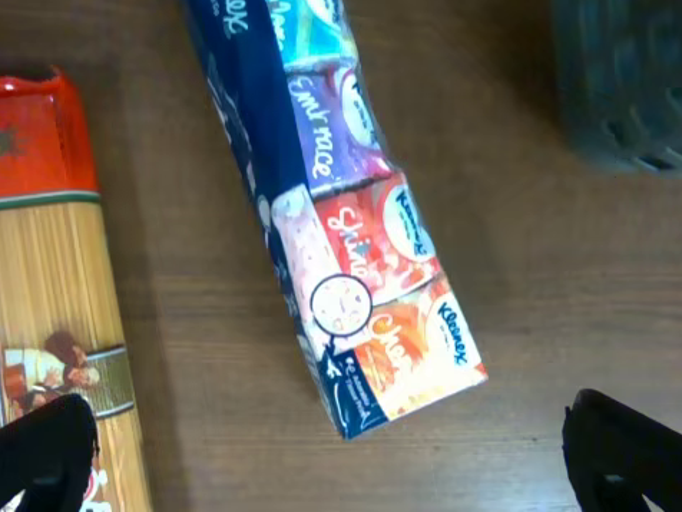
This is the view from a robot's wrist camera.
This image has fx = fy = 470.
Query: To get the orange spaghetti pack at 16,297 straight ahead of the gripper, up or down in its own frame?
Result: down
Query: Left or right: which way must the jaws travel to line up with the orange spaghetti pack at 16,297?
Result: left
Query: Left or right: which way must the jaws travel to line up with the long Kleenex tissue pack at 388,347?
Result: right
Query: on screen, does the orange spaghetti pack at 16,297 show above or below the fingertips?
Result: above
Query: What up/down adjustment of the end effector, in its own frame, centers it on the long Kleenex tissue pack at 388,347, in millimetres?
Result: 54 mm down
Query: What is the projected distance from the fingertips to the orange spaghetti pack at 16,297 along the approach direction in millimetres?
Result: 110 mm
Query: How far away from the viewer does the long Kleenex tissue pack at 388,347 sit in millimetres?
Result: 204 mm
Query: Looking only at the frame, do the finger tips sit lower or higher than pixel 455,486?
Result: higher
